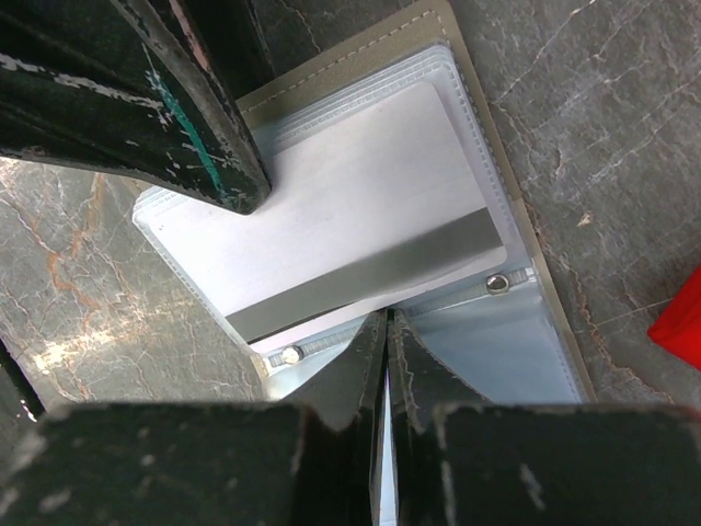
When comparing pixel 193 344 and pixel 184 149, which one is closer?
pixel 184 149

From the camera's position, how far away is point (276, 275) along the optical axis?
0.136 metres

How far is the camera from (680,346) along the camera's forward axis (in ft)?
0.408

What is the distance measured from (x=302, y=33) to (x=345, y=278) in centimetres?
7.0

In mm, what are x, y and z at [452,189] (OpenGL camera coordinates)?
(26, 18, -116)

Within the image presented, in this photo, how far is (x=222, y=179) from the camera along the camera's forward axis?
0.113 metres

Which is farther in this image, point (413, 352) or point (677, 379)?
point (677, 379)

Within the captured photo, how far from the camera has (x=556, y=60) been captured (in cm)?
12.1

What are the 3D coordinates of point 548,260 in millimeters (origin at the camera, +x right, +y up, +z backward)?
(59, 1, -137)

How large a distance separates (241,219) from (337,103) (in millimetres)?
40

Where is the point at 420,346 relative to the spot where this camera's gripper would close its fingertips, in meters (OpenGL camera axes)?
(0.005, -0.002, 0.041)

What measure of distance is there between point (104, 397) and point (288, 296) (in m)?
0.105

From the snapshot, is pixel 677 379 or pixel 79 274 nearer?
pixel 677 379

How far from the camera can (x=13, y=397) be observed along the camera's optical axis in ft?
0.669

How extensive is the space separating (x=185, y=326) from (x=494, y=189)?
118 millimetres

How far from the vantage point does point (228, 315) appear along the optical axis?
147mm

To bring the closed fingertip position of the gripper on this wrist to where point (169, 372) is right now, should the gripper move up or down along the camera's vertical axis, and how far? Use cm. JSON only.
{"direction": "down", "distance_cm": 2.3}

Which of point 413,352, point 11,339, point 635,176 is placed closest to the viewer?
point 413,352

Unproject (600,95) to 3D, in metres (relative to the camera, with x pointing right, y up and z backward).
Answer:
(0.067, 0.045, -0.121)

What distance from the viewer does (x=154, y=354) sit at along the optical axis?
0.181 m

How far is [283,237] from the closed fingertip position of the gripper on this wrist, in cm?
4.3

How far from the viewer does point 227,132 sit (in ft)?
0.331

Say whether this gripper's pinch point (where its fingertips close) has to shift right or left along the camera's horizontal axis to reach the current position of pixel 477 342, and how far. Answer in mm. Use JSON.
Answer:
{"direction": "right", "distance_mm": 28}

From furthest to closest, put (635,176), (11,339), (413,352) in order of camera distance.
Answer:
(11,339)
(635,176)
(413,352)

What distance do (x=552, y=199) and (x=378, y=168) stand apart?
5.4 cm

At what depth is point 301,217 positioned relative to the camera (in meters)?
0.125
